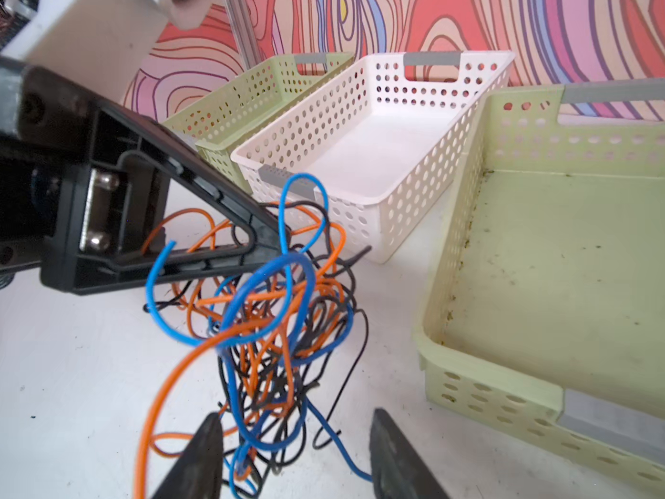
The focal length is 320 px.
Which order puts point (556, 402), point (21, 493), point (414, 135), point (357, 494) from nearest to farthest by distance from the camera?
1. point (556, 402)
2. point (357, 494)
3. point (21, 493)
4. point (414, 135)

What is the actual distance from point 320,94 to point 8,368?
19.30 inches

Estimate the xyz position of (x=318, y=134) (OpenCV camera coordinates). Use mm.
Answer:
(-25, -157, 464)

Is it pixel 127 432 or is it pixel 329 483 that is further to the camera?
pixel 127 432

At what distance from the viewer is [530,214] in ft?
1.08

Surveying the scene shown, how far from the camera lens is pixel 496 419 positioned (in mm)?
205

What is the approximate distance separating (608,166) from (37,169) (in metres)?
0.44

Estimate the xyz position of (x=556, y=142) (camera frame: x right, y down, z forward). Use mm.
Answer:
(214, -98, 342)

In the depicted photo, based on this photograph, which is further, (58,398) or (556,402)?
(58,398)

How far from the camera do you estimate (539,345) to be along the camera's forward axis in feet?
0.81

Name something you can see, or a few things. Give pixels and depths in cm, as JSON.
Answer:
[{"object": "tabletop", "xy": [50, 356], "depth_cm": 31.4}]

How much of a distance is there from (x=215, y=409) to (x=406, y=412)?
147 millimetres

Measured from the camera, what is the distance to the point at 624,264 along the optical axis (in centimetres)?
28.0

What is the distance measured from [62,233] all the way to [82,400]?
10.26 inches

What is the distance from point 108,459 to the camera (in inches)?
9.28

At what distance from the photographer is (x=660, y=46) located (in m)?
0.40

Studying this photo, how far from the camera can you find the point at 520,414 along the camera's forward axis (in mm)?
187

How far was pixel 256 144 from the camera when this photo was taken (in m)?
0.39
